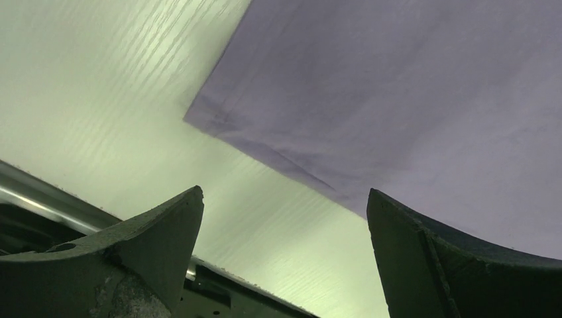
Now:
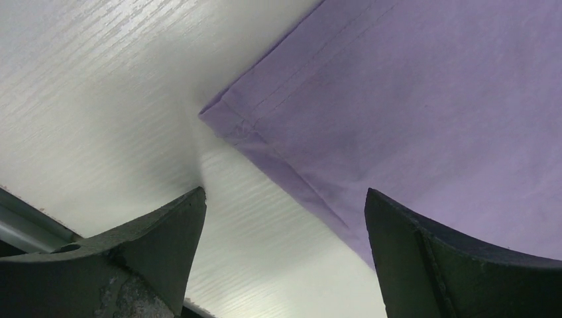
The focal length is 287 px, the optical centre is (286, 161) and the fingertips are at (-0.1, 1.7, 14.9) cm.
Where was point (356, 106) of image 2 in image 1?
[303, 86]
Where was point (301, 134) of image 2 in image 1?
[265, 118]
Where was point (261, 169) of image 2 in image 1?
[242, 151]
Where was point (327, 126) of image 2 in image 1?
[284, 107]
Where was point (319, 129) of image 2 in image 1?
[278, 111]
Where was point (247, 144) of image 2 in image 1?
[225, 133]
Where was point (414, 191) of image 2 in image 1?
[386, 147]
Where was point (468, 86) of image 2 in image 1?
[399, 46]
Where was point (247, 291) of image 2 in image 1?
[281, 256]
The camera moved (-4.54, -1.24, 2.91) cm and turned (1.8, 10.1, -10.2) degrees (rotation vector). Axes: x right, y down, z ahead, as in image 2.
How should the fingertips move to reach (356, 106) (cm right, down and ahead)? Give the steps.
In image 1: (303, 86)
Lens distortion: small
Without the rotation = (303, 86) rotated by (-1.8, -10.1, 10.2) degrees = (265, 95)
Disparity in x = 265 - 356 = -91 px
Pixels from centre = 265 - 286 = -21 px
Depth = (focal length * move right - pixels from centre * move ahead) / disparity = (287 * (-4.54) - (-21) * 2.91) / (-91) = (-1302.98 - (-61.11)) / (-91) = -1241.87 / (-91) = 13.6 cm
Right of the camera = (x - centre x) * depth / focal length = (356 - 286) * 13.6 / 287 = 3.3 cm
Down from the camera = (y - centre y) * depth / focal length = (106 - 161) * 13.6 / 287 = -2.6 cm
Offset = (right, down, depth) - fingertips = (3.3, -2.6, 13.6) - (-0.1, 1.7, 14.9) = (3.4, -4.3, -1.3) cm
If I closed now, would that point be between the fingertips? no
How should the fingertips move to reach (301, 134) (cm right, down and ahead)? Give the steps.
In image 1: (265, 118)
Lens distortion: small
Without the rotation = (265, 118) rotated by (-1.8, -10.1, 10.2) degrees = (221, 118)
Disparity in x = 221 - 301 = -80 px
Pixels from centre = 221 - 286 = -65 px
Depth = (focal length * move right - pixels from centre * move ahead) / disparity = (287 * (-4.54) - (-65) * 2.91) / (-80) = (-1302.98 - (-189.15)) / (-80) = -1113.83 / (-80) = 13.9 cm
Right of the camera = (x - centre x) * depth / focal length = (301 - 286) * 13.9 / 287 = 0.7 cm
Down from the camera = (y - centre y) * depth / focal length = (134 - 161) * 13.9 / 287 = -1.3 cm
Offset = (right, down, depth) - fingertips = (0.7, -1.3, 13.9) - (-0.1, 1.7, 14.9) = (0.8, -3.0, -1.0) cm
If I closed now, would that point be between the fingertips? no
